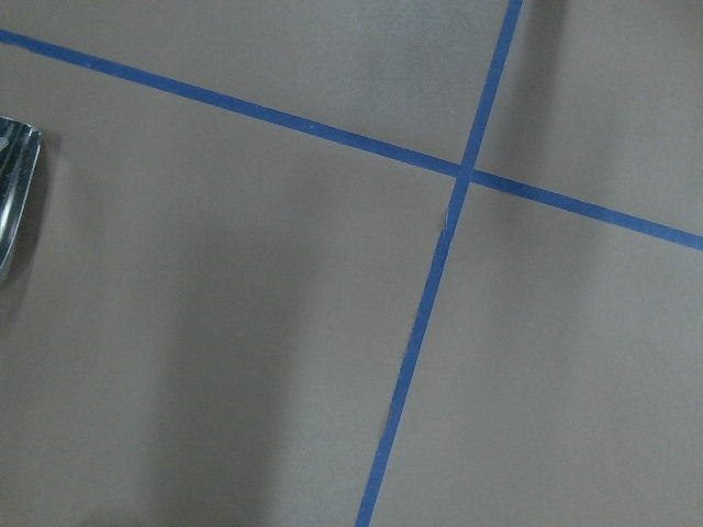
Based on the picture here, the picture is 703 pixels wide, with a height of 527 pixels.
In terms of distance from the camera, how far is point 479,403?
0.37 m

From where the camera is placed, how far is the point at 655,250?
37.9cm

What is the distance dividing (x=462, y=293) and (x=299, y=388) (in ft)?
0.45

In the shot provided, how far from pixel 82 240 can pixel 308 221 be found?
164 mm

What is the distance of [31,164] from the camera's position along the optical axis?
36.0 cm

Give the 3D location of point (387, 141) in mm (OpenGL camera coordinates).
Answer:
(25, 90, -376)

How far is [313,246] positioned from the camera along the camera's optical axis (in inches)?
14.69

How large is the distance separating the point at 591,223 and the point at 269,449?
0.950 feet

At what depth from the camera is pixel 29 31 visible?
0.37m

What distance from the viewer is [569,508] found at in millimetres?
372

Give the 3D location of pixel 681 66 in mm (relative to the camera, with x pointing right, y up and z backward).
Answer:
(249, 148, -383)

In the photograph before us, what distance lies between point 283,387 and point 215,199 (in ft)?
0.48

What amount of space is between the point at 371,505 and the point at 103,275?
0.843 ft

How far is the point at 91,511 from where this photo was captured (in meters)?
0.36

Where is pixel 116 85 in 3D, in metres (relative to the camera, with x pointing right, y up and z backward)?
(-0.174, 0.130, -0.373)

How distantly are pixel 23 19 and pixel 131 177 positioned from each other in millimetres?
143

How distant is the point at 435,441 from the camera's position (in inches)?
14.61

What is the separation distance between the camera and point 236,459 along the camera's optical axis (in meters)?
0.37
